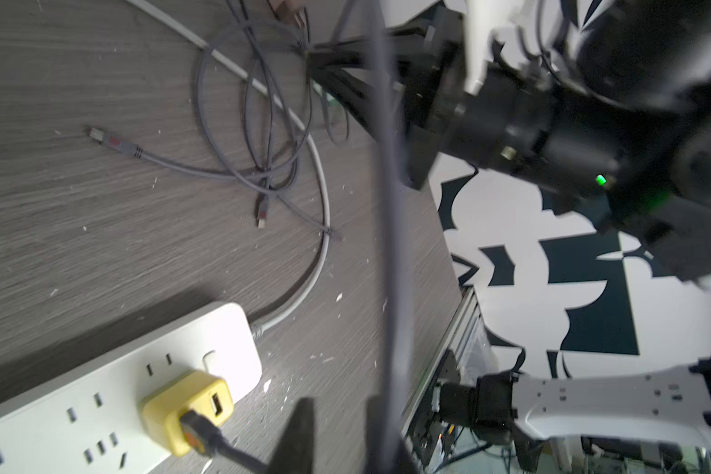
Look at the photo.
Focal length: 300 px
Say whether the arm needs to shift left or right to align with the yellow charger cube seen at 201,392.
Left
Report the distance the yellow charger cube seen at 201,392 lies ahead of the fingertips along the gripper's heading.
6.4 centimetres
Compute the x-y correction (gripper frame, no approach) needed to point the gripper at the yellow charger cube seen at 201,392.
Left: 8.1 centimetres, down: 7.0 centimetres
